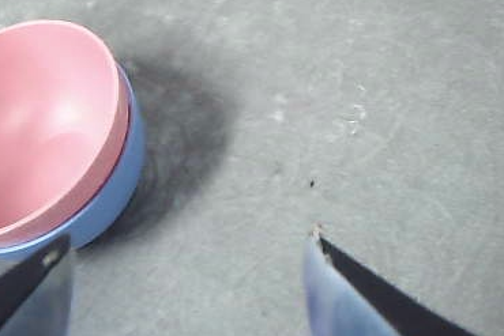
Give me the side offset to the blue bowl at (105, 207), measured from the fingertips.

left by 0.047 m

how far in front of the tool tip is the blue bowl at (105, 207), along the approach

~0.186 m

